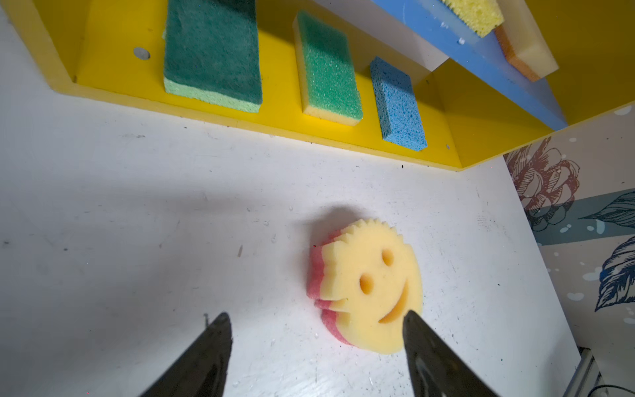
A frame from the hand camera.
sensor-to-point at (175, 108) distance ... 17.0 cm.
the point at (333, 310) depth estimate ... 17.4 cm.
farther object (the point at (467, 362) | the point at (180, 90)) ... The point at (467, 362).
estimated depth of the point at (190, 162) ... 17.3 cm.
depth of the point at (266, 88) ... 21.7 cm.
